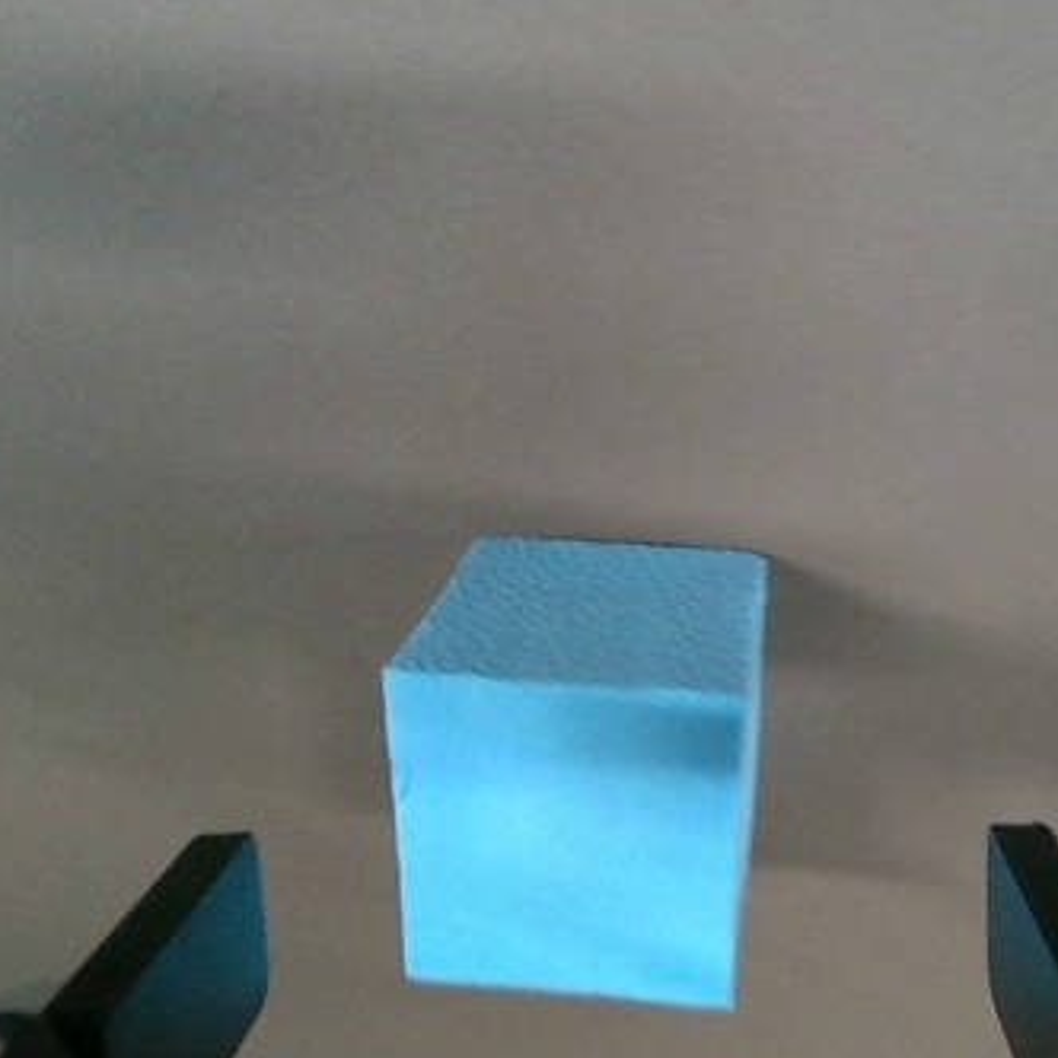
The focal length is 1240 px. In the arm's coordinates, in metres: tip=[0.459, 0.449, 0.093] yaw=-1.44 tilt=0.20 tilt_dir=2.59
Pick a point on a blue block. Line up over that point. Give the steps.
Blue block: at (575, 769)
Going straight down, the gripper lands at: (657, 752)
Gap right in the image: about -0.013 m
Gap up in the image: about -0.003 m
Image right, in the arm's axes = (cos(yaw), sin(yaw)) = (cos(-1.44), sin(-1.44)) = (0.130, -0.991)
Image up, in the arm's axes = (-sin(yaw), cos(yaw)) = (0.991, 0.130)
Move = gap right * image right + gap up * image up = -0.013 * (0.130, -0.991) + (-0.003) * (0.991, 0.130) = (-0.005, 0.012) m
New position = tip + move = (0.459, 0.449) + (-0.005, 0.012) = (0.454, 0.461) m
Length of the move = sqrt((-0.005)^2 + 0.012^2) = 0.013 m
Lined up already (within 0.02 m)? 0.013 < 0.02, so yes
